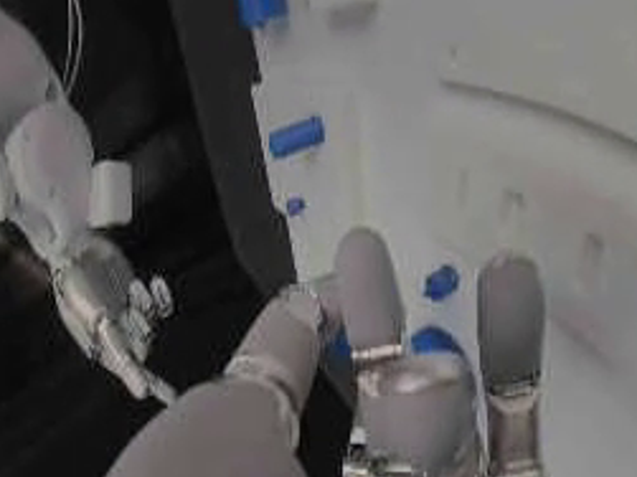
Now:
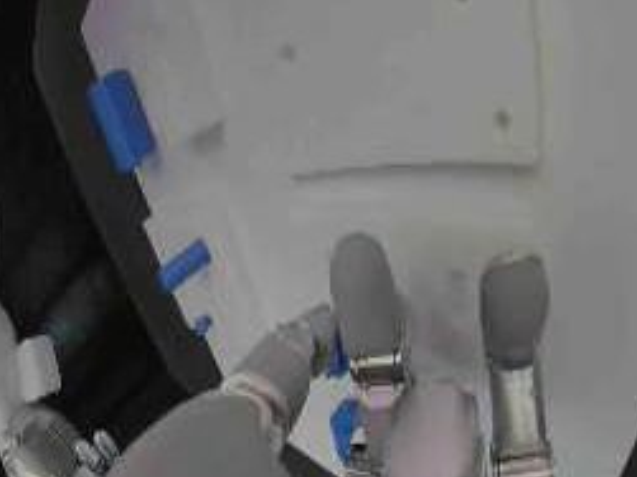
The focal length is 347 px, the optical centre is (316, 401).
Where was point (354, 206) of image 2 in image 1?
[503, 136]
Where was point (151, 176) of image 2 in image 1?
[272, 39]
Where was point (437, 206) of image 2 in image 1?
[591, 171]
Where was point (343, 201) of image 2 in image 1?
[493, 127]
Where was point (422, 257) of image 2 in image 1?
[561, 214]
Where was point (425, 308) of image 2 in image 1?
[548, 264]
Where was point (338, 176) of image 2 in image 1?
[495, 101]
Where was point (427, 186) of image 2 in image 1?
[586, 148]
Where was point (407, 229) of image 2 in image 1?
[553, 180]
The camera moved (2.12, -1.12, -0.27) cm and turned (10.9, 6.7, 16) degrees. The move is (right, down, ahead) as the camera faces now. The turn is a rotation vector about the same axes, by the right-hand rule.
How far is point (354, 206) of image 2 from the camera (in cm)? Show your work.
In image 1: (503, 136)
Lens distortion: too large to triangulate
Estimated depth ≈ 13.5 cm
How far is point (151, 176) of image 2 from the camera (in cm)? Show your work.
In image 1: (272, 39)
Lens distortion: too large to triangulate
Estimated depth ≈ 24.4 cm
